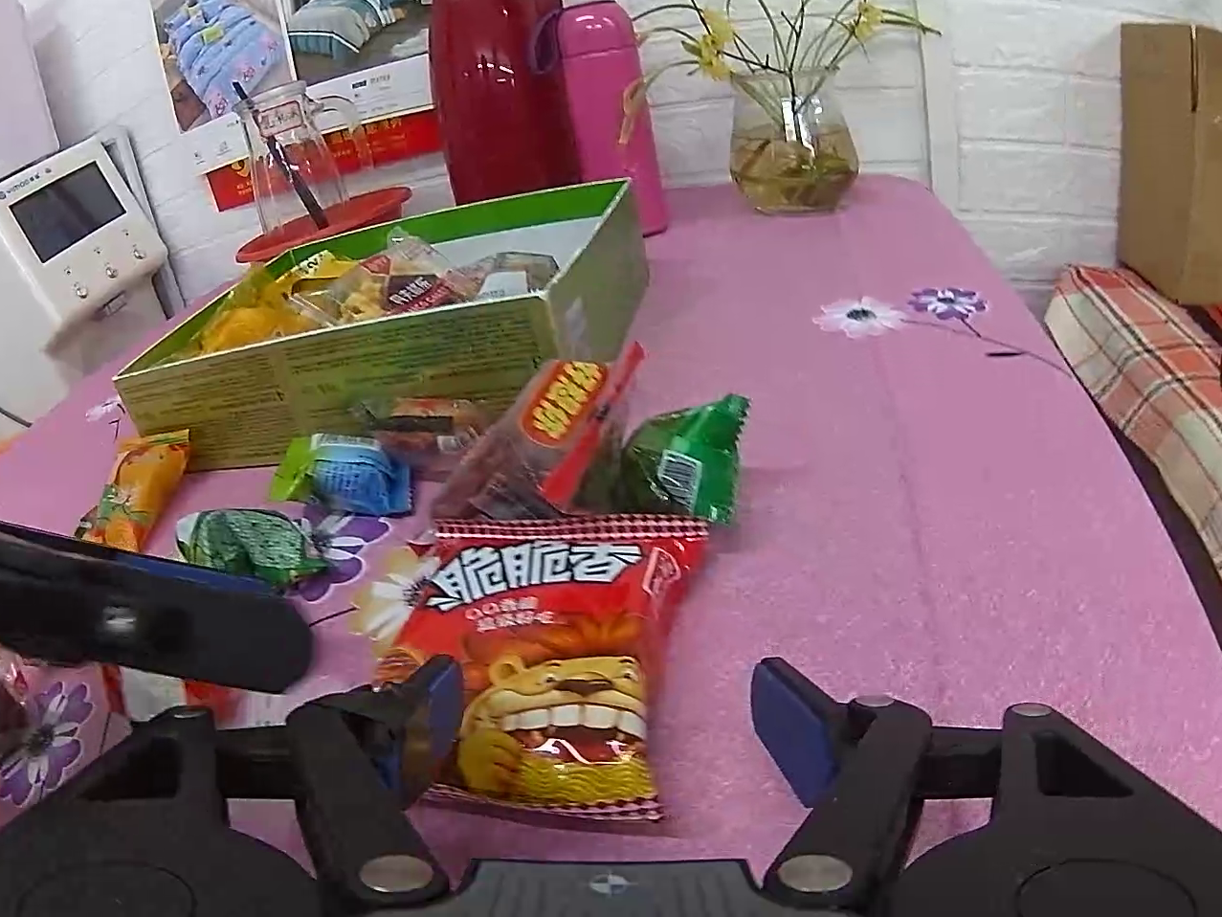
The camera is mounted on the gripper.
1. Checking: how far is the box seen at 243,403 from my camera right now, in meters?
0.319 meters
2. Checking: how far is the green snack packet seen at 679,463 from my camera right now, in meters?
0.222 meters
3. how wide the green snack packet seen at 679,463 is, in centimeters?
3.6 centimeters
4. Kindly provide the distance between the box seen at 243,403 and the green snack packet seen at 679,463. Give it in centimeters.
22.9 centimeters
